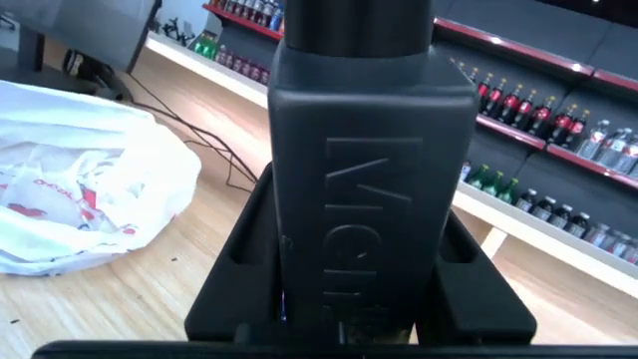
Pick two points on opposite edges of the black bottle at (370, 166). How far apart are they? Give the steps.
Physical size ~ 3.5 cm
Edge pixels: (273, 166), (461, 166)
Size in pixels = 461 - 273 = 188 px
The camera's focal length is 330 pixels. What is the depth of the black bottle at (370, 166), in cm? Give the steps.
Distance from the camera = focal length * physical size / size in pixels = 330 * 3.5 / 188 = 6.1 cm
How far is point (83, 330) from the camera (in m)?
0.26
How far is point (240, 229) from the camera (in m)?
0.09
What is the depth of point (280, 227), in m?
0.07
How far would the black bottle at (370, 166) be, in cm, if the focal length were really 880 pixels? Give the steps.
Distance from the camera = focal length * physical size / size in pixels = 880 * 3.5 / 188 = 16.4 cm
